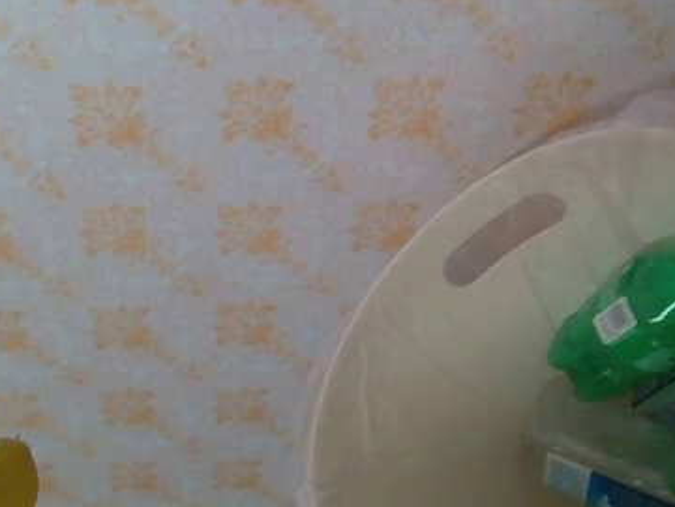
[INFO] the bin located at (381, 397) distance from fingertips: 358 mm
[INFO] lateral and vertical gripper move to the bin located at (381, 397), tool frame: 15 mm to the left / 227 mm down
